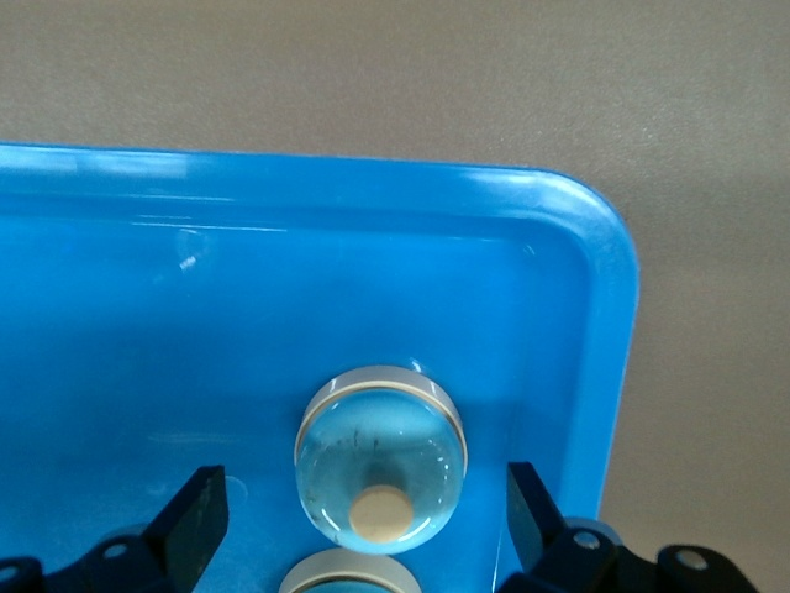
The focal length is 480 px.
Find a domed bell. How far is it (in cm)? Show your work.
Pixel: (380, 456)
Endpoints: (380, 365), (380, 554)
Size in pixels = 554 - 365 = 189 px
True size ≈ 6.3 cm
Depth = focal length · true size / size in pixels = 480 · 6.3 / 189 = 16.0 cm
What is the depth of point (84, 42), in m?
0.154
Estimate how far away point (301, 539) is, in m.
0.199
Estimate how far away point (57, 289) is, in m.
0.171
